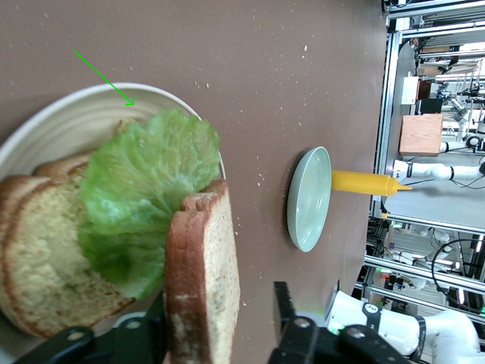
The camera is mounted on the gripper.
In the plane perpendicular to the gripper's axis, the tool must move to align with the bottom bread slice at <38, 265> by 10 centimetres to the left and 2 centimetres up.
